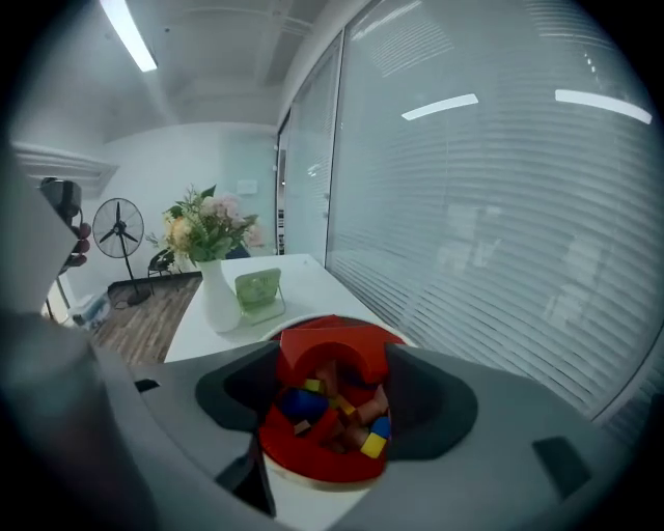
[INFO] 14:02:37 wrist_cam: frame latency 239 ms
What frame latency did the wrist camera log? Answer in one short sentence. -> The logged frame latency was 239 ms.
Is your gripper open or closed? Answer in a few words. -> Open, at least partly.
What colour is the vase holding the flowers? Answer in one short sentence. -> The vase is white.
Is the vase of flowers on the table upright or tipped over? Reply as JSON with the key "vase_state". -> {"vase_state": "upright"}
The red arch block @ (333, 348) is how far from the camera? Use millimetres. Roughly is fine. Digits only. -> 90
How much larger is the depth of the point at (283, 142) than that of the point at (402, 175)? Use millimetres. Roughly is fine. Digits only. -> 1619
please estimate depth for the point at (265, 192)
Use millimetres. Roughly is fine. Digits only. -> 2240
